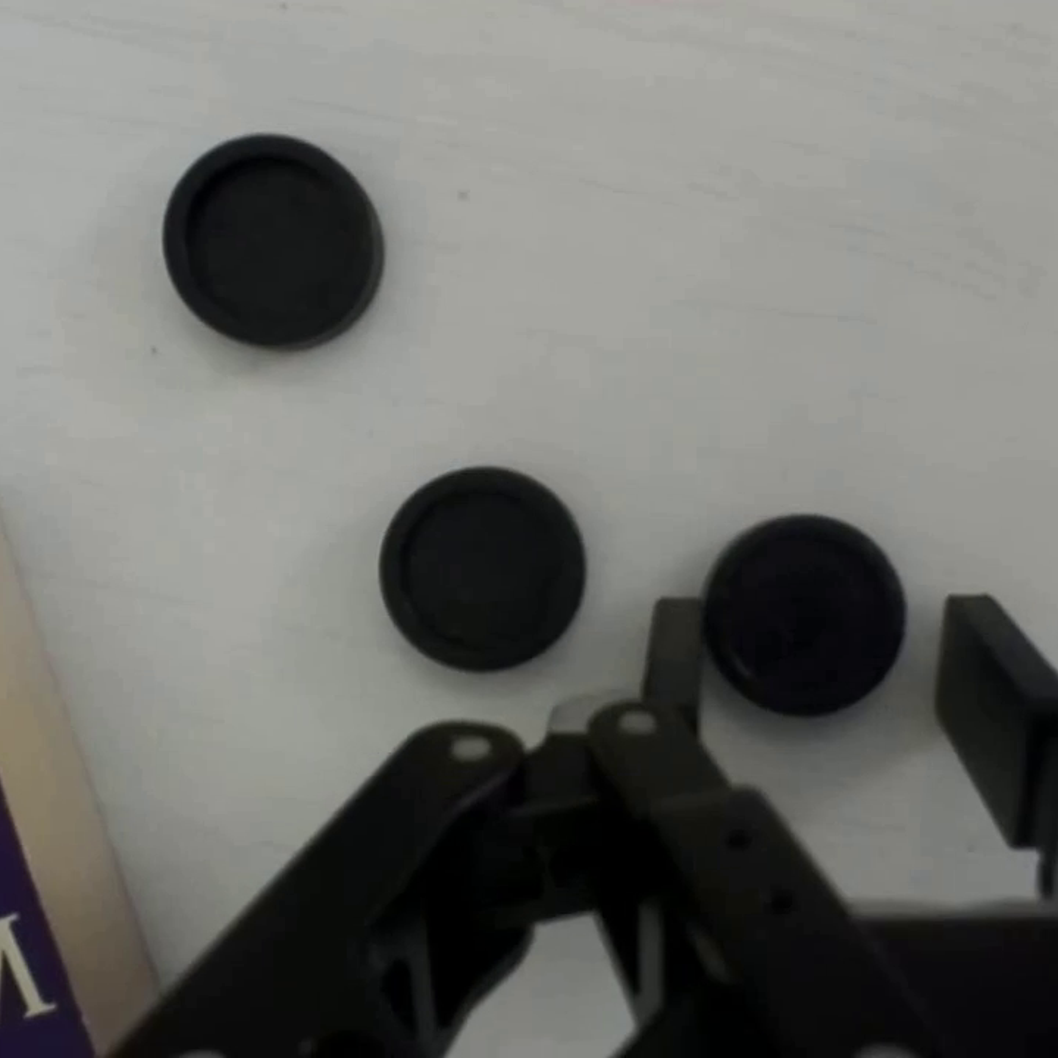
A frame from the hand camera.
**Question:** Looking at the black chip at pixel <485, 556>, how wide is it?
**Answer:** Probably around 31 millimetres.

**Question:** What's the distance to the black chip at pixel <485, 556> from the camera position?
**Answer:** It's 168 millimetres away.

